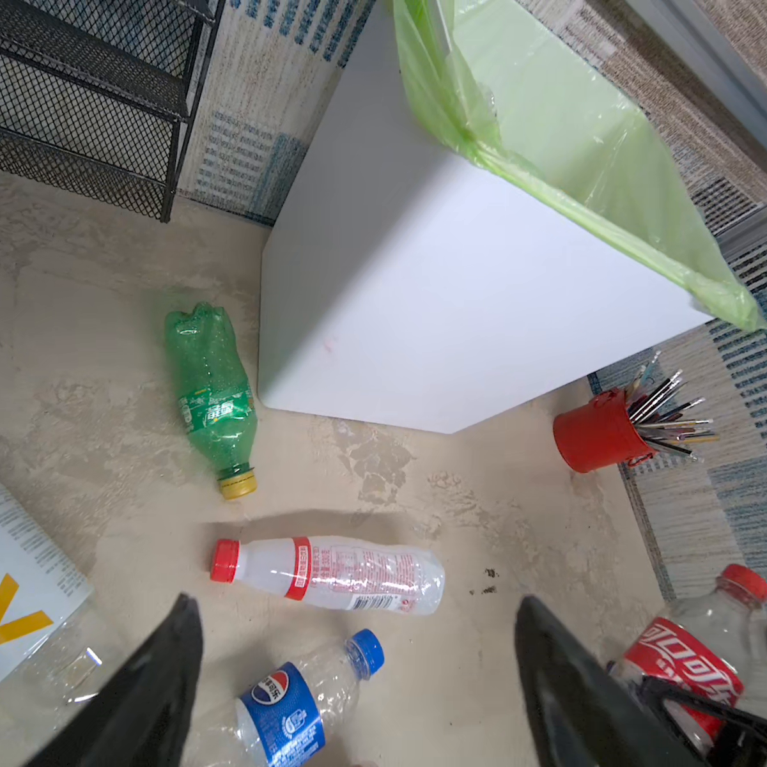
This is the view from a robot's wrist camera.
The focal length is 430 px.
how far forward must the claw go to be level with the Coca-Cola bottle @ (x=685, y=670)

13.8 cm

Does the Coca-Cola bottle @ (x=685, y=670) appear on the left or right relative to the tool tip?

right

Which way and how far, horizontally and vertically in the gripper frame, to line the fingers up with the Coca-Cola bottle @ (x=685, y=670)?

26.0 cm to the right / 26.0 cm down

